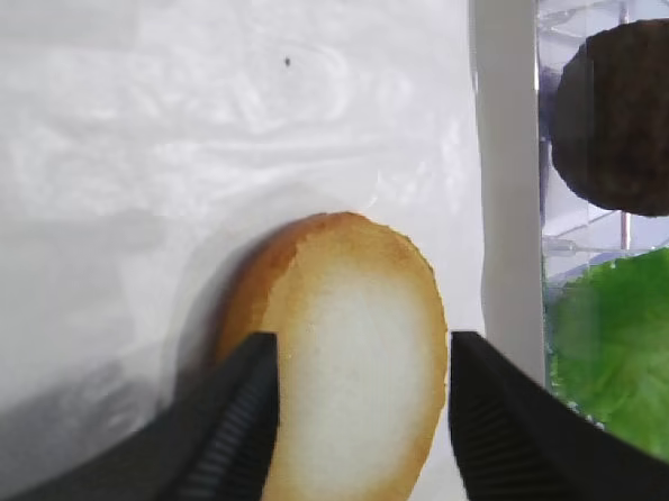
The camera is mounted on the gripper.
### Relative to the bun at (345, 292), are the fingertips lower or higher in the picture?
lower

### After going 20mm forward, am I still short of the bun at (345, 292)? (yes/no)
yes

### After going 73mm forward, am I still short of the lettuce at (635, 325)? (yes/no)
yes

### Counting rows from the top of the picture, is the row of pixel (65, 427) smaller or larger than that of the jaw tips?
larger

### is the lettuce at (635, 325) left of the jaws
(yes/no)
no

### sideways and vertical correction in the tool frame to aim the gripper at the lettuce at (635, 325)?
146mm to the right / 77mm down

